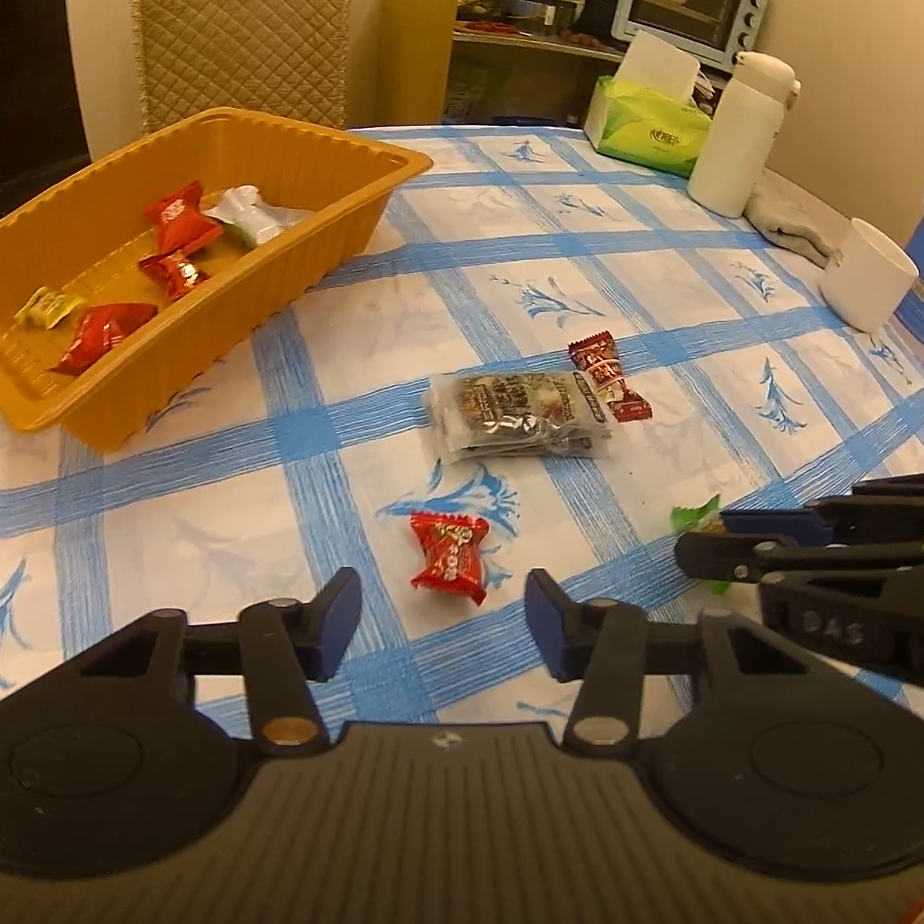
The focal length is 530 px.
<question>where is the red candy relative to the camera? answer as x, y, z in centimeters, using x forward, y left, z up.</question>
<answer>[19.2, -0.1, -3.6]</answer>
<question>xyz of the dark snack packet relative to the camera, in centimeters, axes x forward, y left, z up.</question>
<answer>[23.1, -3.1, 1.5]</answer>
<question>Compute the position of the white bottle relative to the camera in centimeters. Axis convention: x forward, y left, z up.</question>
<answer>[39.8, -28.8, 31.1]</answer>
